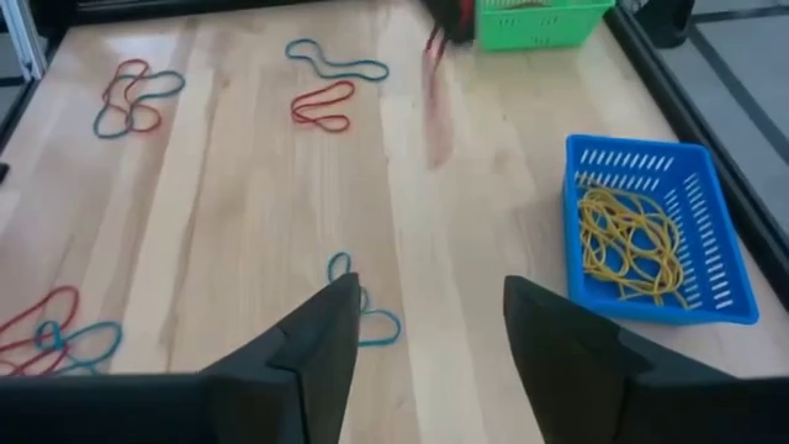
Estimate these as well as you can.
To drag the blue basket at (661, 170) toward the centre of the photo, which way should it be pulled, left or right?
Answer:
left
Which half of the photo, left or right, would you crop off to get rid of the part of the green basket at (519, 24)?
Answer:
right
